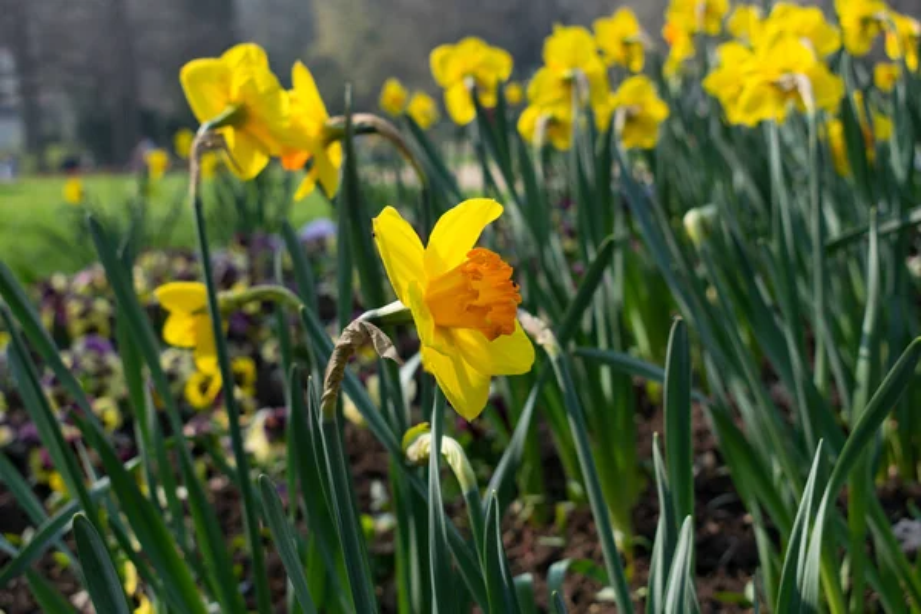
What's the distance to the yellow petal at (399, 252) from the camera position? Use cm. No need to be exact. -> Approx. 56 centimetres.
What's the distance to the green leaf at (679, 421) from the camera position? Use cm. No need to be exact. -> Approx. 71 centimetres.
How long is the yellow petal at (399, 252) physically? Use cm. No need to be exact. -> Approx. 4 centimetres.
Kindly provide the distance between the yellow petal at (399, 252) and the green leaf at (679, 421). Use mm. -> Approx. 217 millimetres.
